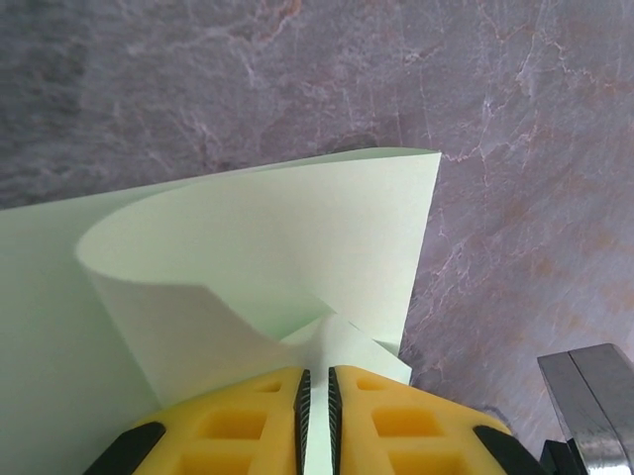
**What's the distance from my viewpoint to the point at (509, 21)? I need it in inches. No need to be exact.**
4 in

**Between the sheet near (277, 237) and the point at (614, 352), what's the distance? I need it in inches. No need to be exact.**
4 in

**What's the distance from my viewpoint to the sheet near (277, 237)? I need it in inches. No need to be exact.**
3 in

